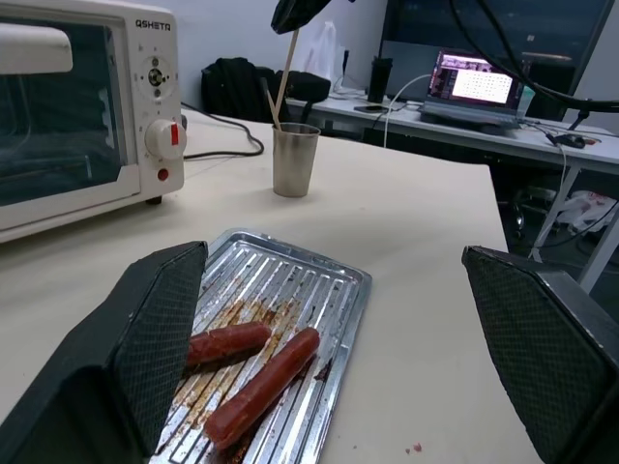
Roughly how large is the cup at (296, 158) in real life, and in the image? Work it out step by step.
True span ≈ 10.1 cm
Endpoints: (296, 124), (296, 196)
Span in the image = 196 - 124 = 72 px
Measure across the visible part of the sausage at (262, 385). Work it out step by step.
True span ≈ 1.7 cm
Endpoints: (254, 377), (276, 399)
Span in the image = √((276 - 254)² + (399 - 377)²) = 31 px
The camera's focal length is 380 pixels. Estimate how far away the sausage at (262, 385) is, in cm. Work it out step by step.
Depth = focal length · true span / span in the image = 380 · 1.7 / 31 = 20.8 cm
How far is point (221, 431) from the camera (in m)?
0.182
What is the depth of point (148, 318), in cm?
6.7
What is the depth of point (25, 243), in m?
0.341
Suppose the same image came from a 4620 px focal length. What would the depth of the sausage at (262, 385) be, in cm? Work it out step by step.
Depth = focal length · true span / span in the image = 4620 · 1.7 / 31 = 253.4 cm
